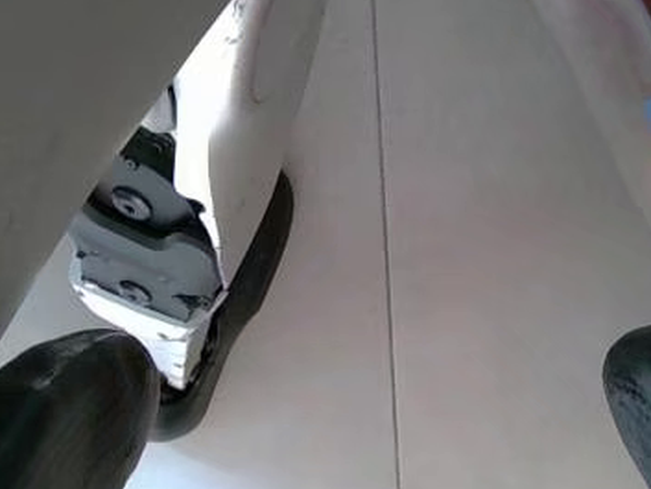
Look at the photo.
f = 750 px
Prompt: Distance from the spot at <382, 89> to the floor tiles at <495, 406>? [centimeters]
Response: 23.8 centimeters

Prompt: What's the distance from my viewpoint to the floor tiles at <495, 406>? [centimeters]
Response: 51.6 centimeters

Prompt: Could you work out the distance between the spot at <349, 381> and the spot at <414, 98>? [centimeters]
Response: 20.5 centimeters

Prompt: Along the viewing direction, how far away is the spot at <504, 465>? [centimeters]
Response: 51.4 centimeters

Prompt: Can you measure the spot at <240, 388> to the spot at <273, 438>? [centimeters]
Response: 4.3 centimeters

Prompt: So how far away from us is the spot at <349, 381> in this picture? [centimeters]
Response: 52.5 centimeters

